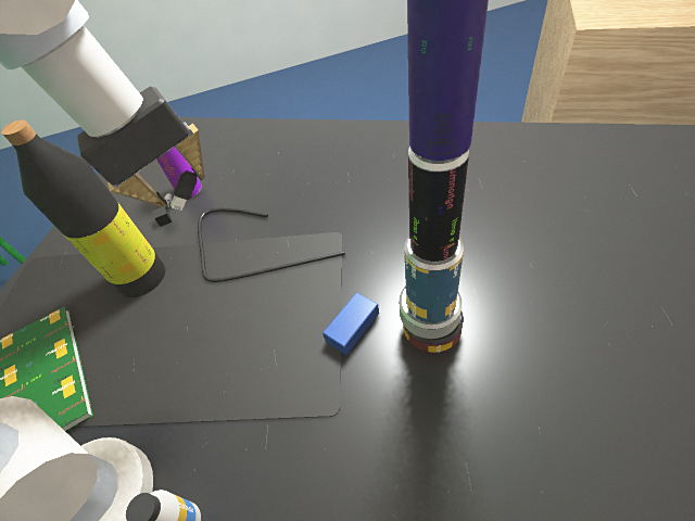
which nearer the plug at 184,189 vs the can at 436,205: can
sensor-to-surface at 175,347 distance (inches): 26
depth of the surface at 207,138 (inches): 40
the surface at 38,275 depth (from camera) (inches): 31
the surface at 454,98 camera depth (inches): 12
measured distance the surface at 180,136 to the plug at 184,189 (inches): 3
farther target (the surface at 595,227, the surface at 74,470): surface at 595,227
